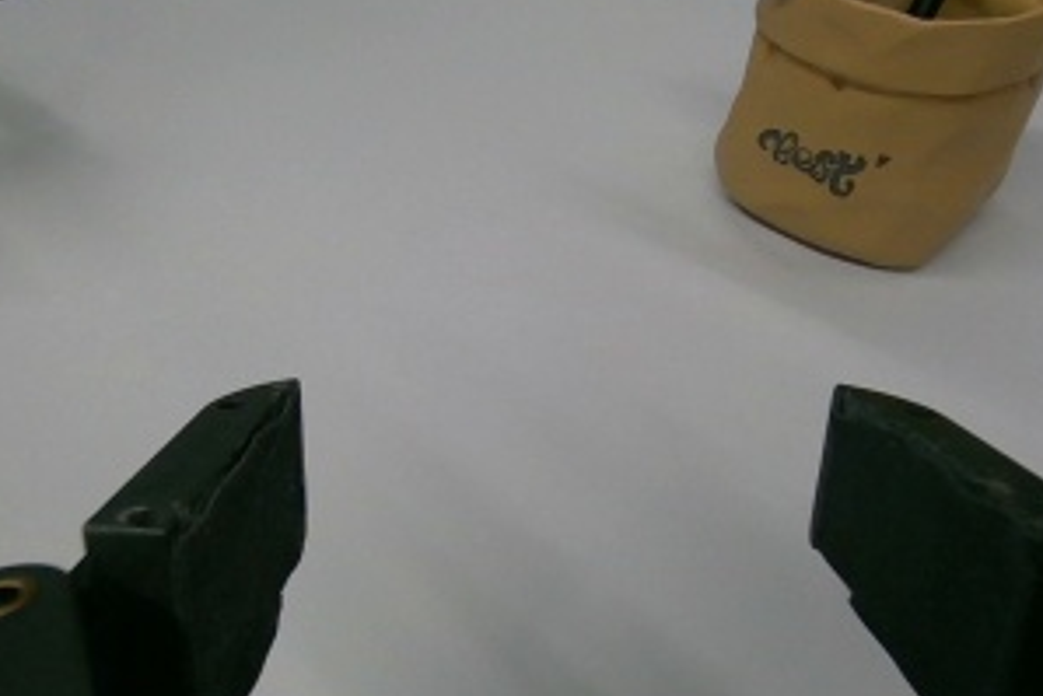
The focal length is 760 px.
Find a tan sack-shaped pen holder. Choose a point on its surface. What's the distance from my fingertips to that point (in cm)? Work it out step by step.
Where the fingertips would meet: at (545, 414), depth ≈ 11.2 cm
Tan sack-shaped pen holder: at (887, 99), depth ≈ 19.3 cm
Forward = object depth − fingertip depth = 19.3 − 11.2 = 8.1 cm
Right of the fingertips ≈ 9.4 cm
Down from the fingertips ≈ -7.6 cm
Total distance = √(forward² + right² + down²) = √(8.1² + 9.4² + (-7.6)²) = 14.6 cm
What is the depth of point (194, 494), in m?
0.070
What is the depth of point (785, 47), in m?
0.206
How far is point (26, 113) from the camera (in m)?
0.386
